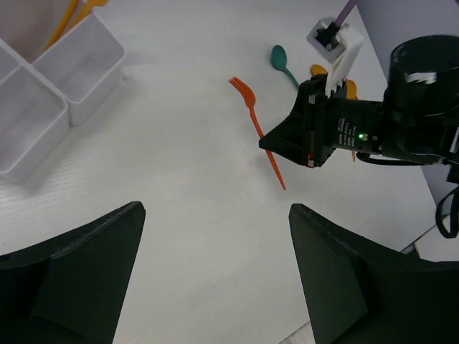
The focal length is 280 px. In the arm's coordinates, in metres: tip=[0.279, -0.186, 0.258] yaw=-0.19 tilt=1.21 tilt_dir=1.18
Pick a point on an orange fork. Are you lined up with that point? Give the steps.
Orange fork: pixel (244, 89)
Where the gripper would land, going straight down: (134, 235)
Error right in the picture ~ 0.148 m
Error up in the picture ~ 0.239 m
Picture right, in the arm's axes = (cos(yaw), sin(yaw)) = (cos(-0.19), sin(-0.19)) = (0.982, -0.189)
Picture up, in the arm's axes = (-sin(yaw), cos(yaw)) = (0.189, 0.982)
Move = error right * picture right + error up * picture up = 0.148 * (0.982, -0.189) + 0.239 * (0.189, 0.982) = (0.191, 0.207) m
Target = tip + move = (0.279, -0.186) + (0.191, 0.207) = (0.470, 0.021) m
Length of the move = sqrt(0.191**2 + 0.207**2) = 0.282 m
Lined up (within 0.02 m)? 0.282 >= 0.02, so no
